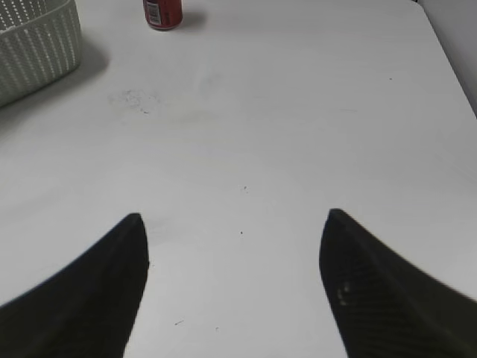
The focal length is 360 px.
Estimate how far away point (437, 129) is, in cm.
44.7
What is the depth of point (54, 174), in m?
0.392
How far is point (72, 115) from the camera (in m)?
0.445
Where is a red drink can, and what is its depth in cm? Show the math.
Position in the image: (162, 13)
Edges: (145, 14), (182, 14)
Size in the image = 182 - 145 = 37 px
Real size ≈ 5.4 cm
Depth = focal length * real size / size in the image = 360 * 5.4 / 37 = 52.5 cm
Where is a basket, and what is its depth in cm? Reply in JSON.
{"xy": [40, 31], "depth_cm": 42.2}
